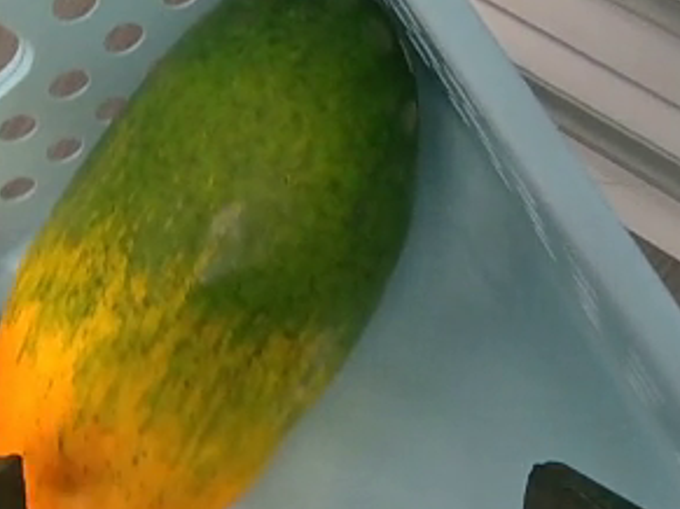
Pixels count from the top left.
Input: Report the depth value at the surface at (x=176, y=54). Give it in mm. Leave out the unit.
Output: 169
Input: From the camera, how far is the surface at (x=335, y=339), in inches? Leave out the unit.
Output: 6.3
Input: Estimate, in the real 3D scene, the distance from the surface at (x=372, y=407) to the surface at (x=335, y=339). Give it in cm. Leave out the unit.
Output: 3.6
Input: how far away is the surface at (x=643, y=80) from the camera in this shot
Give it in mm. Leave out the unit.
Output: 187
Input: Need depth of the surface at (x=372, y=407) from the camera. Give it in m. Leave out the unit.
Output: 0.192
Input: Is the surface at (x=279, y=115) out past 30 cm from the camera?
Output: no
